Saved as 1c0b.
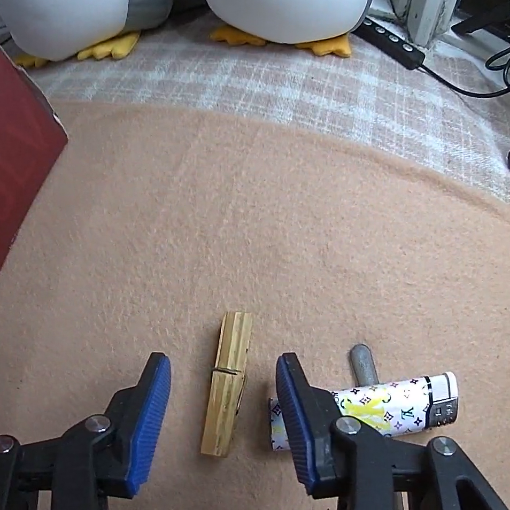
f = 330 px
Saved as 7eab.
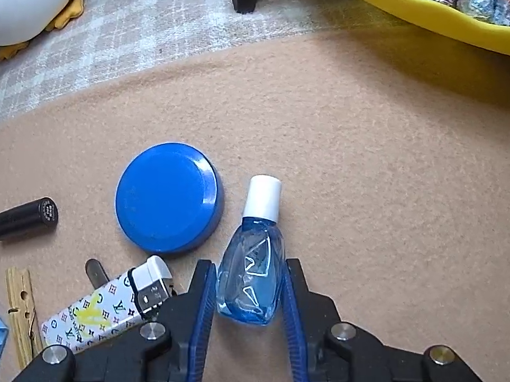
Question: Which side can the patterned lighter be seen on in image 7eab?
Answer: left

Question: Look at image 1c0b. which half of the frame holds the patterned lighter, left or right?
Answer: right

